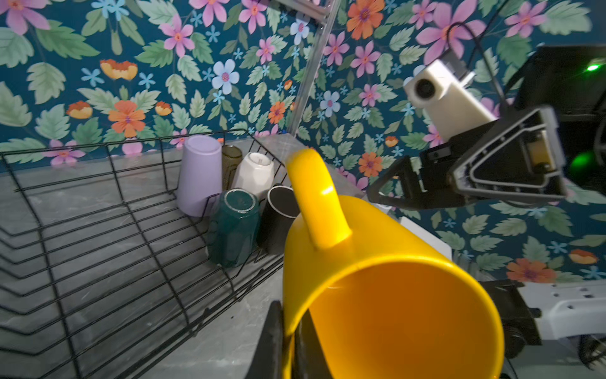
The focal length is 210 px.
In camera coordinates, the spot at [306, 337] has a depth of 7cm.
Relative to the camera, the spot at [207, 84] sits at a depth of 59cm.
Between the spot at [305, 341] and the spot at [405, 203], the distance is 23cm.
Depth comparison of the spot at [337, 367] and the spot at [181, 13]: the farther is the spot at [181, 13].
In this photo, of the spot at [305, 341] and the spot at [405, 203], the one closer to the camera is the spot at [305, 341].
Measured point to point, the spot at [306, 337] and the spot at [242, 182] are 37cm apart.
